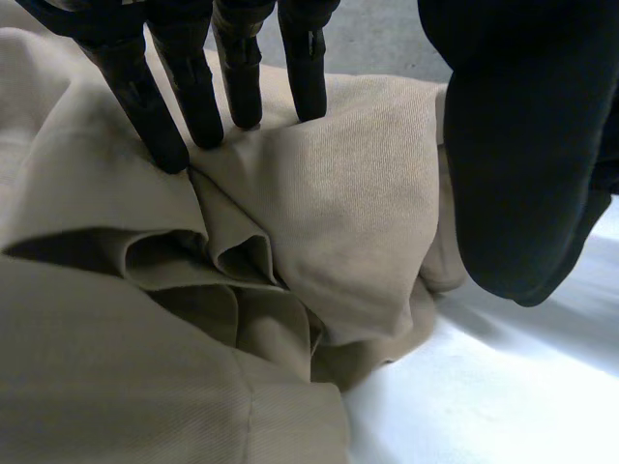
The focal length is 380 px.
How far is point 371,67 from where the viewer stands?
2.694ft

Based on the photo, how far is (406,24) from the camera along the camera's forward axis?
83.4 cm

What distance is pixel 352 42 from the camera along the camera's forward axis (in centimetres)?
77.5

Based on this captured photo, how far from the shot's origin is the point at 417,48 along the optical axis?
2.858 feet

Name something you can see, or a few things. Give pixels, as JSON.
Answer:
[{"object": "tan garment", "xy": [338, 214]}]

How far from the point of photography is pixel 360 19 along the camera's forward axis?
2.525 feet

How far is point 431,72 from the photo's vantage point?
0.916 m

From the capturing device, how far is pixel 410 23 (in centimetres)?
84.0
